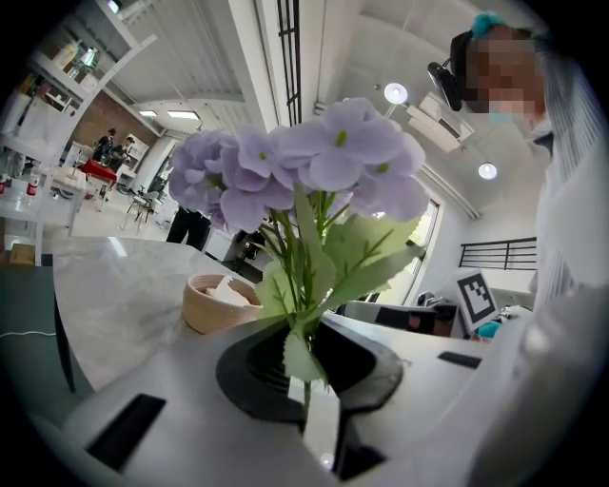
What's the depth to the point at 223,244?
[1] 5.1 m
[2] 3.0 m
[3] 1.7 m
[2] 3.0 m
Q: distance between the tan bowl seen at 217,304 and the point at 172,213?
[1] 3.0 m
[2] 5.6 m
[2] 5.6 m
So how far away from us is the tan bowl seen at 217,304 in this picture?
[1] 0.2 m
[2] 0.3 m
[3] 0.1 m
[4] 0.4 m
[2] 0.3 m
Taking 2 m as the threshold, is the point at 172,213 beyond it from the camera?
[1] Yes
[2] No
[1] Yes
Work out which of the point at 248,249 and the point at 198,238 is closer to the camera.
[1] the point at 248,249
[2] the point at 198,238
[2] the point at 198,238
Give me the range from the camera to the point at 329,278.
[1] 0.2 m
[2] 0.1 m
[2] 0.1 m
